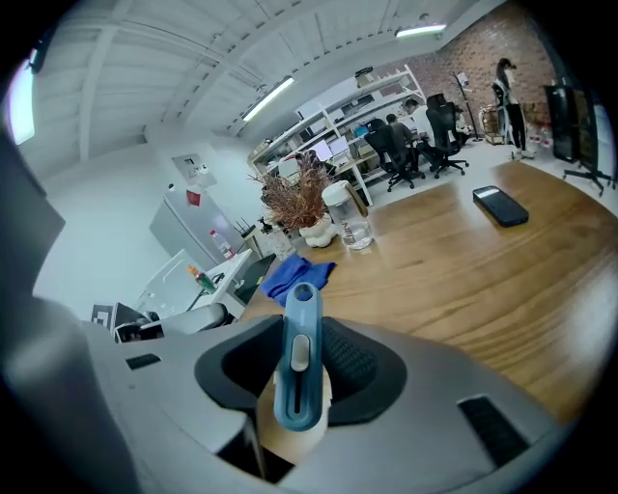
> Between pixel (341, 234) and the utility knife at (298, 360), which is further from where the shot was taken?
pixel (341, 234)
